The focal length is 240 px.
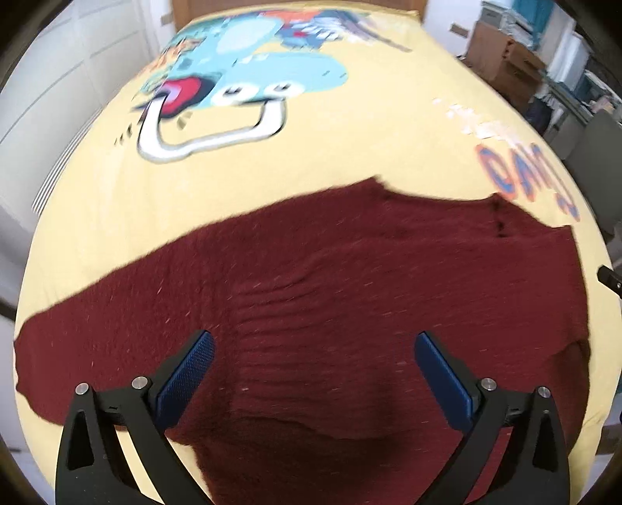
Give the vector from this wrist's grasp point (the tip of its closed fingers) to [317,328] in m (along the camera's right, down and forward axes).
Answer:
(0.003, 0.014, 0.041)

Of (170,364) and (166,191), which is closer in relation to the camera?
(170,364)

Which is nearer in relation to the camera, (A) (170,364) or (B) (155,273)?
(A) (170,364)

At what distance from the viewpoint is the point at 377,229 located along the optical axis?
7.93 inches

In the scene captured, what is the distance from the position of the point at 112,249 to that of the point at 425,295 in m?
0.325

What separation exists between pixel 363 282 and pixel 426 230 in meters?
0.083

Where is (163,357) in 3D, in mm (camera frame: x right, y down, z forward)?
(-118, 76, 151)

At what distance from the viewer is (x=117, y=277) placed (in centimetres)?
17.4

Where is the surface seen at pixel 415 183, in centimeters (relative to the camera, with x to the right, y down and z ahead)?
(11.4, -8.8, 24.1)

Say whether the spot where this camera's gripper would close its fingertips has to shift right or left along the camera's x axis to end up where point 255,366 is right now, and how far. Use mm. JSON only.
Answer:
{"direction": "left", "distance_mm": 41}

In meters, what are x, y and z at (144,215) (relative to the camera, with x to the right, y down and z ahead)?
(-0.193, -0.053, 0.220)

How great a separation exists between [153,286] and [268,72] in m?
0.463

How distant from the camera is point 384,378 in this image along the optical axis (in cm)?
15.9

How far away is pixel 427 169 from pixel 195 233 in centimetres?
26.5

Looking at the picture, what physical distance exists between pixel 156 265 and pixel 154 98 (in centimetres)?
42.5

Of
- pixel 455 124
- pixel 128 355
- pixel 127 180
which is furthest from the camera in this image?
pixel 455 124

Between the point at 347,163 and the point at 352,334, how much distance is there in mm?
182

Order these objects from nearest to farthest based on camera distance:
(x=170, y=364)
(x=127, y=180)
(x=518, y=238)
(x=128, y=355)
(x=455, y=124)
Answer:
(x=170, y=364), (x=128, y=355), (x=518, y=238), (x=127, y=180), (x=455, y=124)

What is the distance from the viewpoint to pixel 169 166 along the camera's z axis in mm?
251

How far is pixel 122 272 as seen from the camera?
176mm

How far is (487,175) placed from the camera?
26.1cm

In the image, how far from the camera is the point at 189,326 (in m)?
0.164

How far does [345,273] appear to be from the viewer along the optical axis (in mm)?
187

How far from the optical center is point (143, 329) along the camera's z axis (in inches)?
6.27

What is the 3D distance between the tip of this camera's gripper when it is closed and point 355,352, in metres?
0.057

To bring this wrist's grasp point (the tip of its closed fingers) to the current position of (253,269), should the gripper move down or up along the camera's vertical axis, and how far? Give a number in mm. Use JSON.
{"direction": "up", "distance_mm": 29}

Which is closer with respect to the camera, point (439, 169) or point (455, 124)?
point (439, 169)
